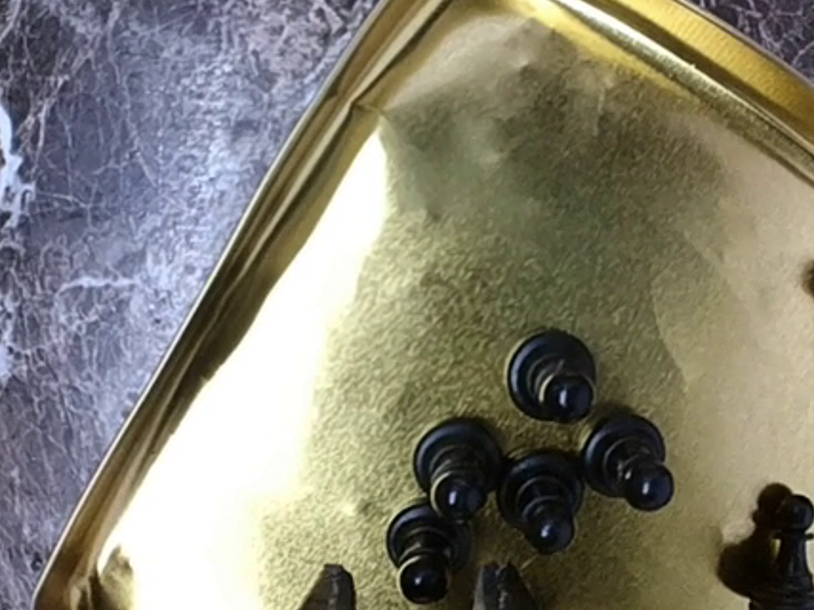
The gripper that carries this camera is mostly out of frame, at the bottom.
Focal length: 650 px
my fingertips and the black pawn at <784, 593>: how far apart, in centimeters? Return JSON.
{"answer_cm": 7.0}
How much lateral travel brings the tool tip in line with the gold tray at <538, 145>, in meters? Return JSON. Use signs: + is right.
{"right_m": 0.022}
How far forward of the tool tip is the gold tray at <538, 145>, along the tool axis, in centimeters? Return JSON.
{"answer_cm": 5.3}
